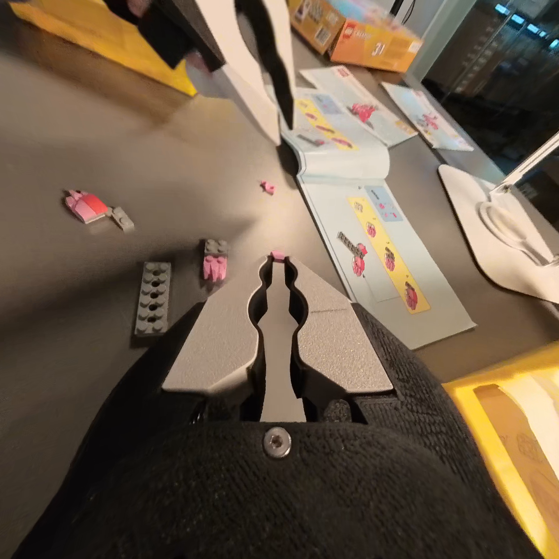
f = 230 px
Q: 48 centimeters — is the open booklet at (393, 242) closer than that to the camera? Return a boolean.
A: True
Q: What's the 3D distance the open booklet at (393, 242) to the spot at pixel (335, 61)? Roughly is fine.
A: ~44 centimeters
Q: Say which is nearer to the lens: the spot at pixel (252, 417) or the spot at pixel (406, 4).
A: The spot at pixel (252, 417)
Q: Which one is closer up, the grey holed plate at (152, 296) or the spot at pixel (39, 65)?
A: The grey holed plate at (152, 296)
Q: Quick one: depth of the spot at pixel (335, 61)? Roughly is fine.
A: ~46 centimeters
Q: Where along the depth axis is the spot at pixel (341, 428), counting from the camera? Roughly is fine.
A: ~5 centimeters
Q: Let me know whether the spot at pixel (40, 125) is farther from the camera than 10 centimeters. Return a boolean.
A: True
Q: Next, the distance between the spot at pixel (39, 65) and the grey holed plate at (152, 296). Roughly is fine.
A: ~27 centimeters
